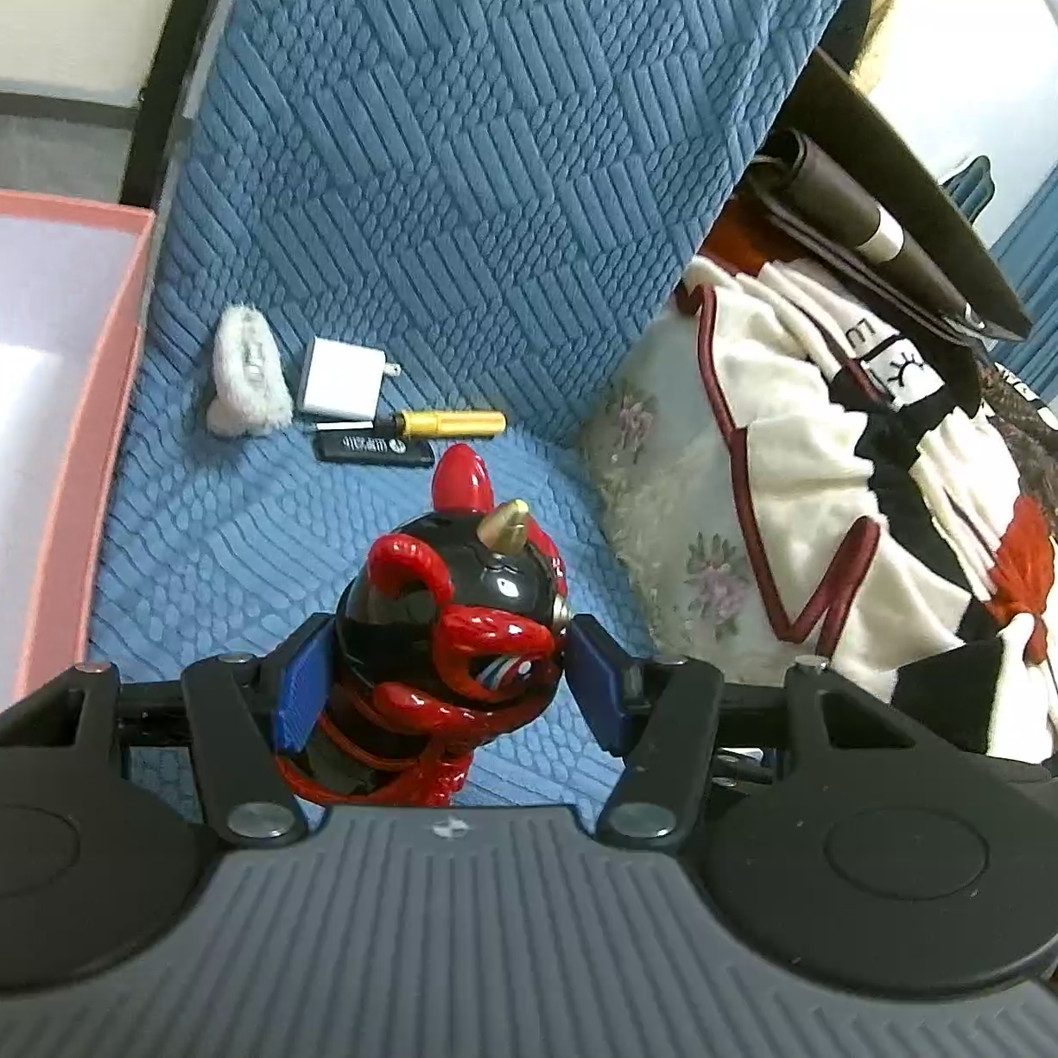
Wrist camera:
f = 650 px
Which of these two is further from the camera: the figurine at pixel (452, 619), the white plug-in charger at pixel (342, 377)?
The white plug-in charger, it's more distant.

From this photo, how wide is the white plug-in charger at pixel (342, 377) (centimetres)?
It measures about 5.8 centimetres.

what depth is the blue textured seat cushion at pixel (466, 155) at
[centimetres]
Maybe 37.4 centimetres.

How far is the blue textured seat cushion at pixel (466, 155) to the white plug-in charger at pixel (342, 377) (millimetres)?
Approximately 177 millimetres.

